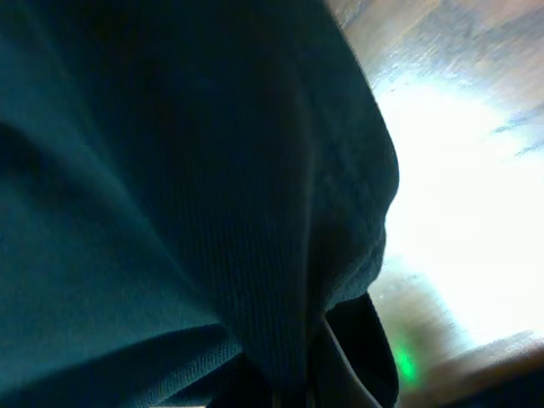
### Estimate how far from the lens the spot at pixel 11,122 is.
5.5 in.

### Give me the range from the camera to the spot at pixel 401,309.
7.2 in.

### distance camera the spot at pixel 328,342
3.0 in.

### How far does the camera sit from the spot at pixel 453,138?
5.0 in.

